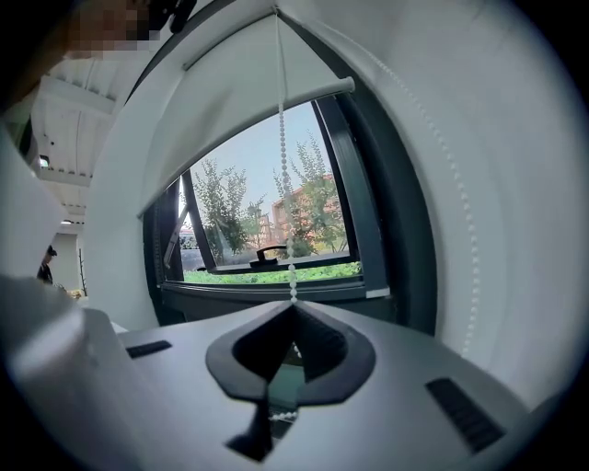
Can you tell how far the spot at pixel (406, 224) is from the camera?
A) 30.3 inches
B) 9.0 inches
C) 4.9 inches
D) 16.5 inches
C
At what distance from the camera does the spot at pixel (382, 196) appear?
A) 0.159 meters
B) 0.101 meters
A
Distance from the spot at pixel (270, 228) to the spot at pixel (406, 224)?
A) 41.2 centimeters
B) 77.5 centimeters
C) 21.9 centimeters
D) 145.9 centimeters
A
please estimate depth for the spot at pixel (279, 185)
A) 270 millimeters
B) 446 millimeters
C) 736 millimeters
B
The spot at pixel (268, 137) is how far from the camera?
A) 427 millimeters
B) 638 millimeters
A
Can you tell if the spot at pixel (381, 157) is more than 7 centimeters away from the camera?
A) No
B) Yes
B
